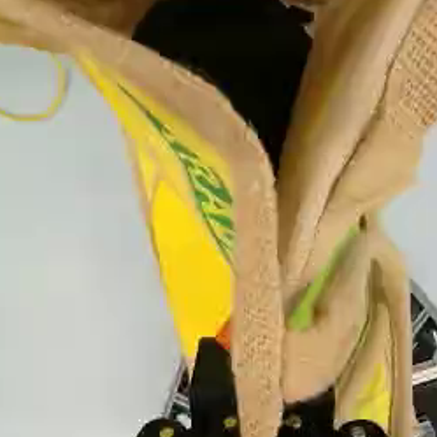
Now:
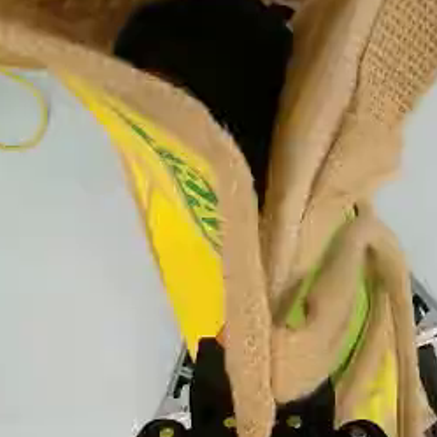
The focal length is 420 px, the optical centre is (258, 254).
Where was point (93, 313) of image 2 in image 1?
[86, 305]
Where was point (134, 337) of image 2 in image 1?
[126, 336]
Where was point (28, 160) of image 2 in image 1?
[37, 134]
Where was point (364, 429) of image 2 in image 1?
on the gripper
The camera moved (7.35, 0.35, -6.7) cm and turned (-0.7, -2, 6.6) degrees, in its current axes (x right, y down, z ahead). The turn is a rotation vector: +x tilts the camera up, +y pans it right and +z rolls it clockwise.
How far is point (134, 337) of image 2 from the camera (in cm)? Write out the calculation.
In image 1: (126, 336)
Lens distortion: small
Corrected for the turn = (126, 336) rotated by (0.7, 2, -6.6) degrees = (152, 344)
Parallax in x = 152 - 134 = 18 px
Pixels from centre = 152 - 258 = -106 px
Depth = (focal length * move right - pixels from centre * move ahead) / parallax = (420 * 7.35 - (-106) * (-6.7)) / 18 = (3087 - 710.2) / 18 = 2376.8 / 18 = 132.0 cm
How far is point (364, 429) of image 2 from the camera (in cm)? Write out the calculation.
In image 1: it moves with the camera, so can't triangulate
Depth by eye: about 12.6 cm
